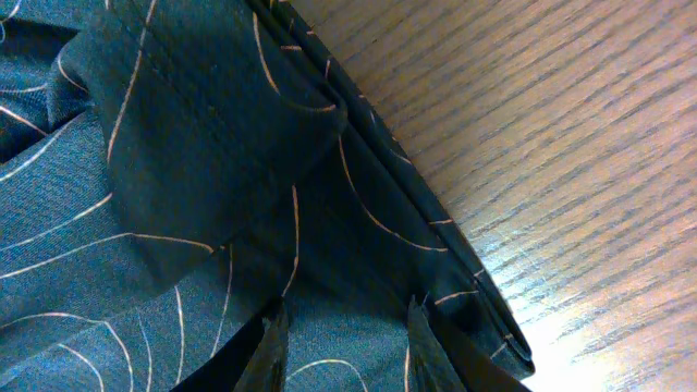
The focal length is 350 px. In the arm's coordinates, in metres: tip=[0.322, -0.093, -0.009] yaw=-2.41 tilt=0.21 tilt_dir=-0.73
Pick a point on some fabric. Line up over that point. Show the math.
Fabric: pixel (207, 142)
Spot straight below the gripper: (344, 320)
Gap right in the image ≈ -0.034 m
Gap up in the image ≈ 0.048 m
Image right, in the arm's axes = (cos(yaw), sin(yaw)) = (cos(-2.41), sin(-2.41)) = (-0.744, -0.668)
Image up, in the arm's axes = (-sin(yaw), cos(yaw)) = (0.668, -0.744)
Move = gap right × image right + gap up × image up = -0.034 × (-0.744, -0.668) + 0.048 × (0.668, -0.744) = (0.057, -0.013) m
Target = tip + move = (0.322, -0.093) + (0.057, -0.013) = (0.379, -0.106) m
Length of the move = √(0.057² + (-0.013)²) = 0.058 m
Lined up before moving (within 0.02 m)? 0.058 ≥ 0.02, so no
